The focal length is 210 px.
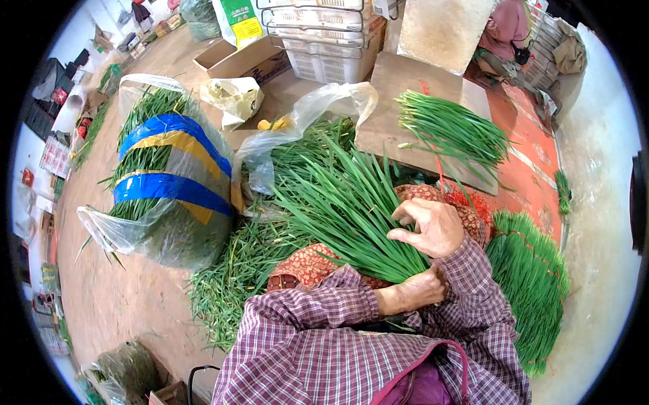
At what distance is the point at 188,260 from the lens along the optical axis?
21.82 inches

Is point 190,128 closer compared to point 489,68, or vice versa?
point 190,128

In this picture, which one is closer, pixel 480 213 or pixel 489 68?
pixel 480 213

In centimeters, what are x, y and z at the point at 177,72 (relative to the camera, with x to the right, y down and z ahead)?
(-146.0, -125.9, 127.0)

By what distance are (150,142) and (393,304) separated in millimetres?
646

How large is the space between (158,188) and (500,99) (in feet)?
5.94

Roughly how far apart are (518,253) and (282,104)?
4.505ft

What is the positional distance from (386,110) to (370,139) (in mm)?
106

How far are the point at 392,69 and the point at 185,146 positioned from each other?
0.65m

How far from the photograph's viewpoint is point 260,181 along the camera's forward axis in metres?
0.67

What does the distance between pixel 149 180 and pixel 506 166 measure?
4.933 ft

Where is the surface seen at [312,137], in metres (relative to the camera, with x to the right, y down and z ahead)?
(-0.061, -0.234, 0.703)

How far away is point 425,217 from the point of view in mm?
267

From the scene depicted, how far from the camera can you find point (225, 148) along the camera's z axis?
69.8 centimetres

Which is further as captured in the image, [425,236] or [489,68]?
[489,68]

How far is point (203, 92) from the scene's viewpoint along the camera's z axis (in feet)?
2.49

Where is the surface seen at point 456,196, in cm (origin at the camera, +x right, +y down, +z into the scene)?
(51.9, -2.8, 74.0)

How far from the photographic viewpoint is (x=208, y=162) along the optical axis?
0.54 m

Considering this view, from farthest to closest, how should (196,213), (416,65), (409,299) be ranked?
(416,65) > (196,213) > (409,299)

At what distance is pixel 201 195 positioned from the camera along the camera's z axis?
20.21 inches

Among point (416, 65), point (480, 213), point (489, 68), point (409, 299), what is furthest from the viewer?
point (489, 68)

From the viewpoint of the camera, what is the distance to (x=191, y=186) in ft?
1.50

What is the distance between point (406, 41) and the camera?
1.749 ft
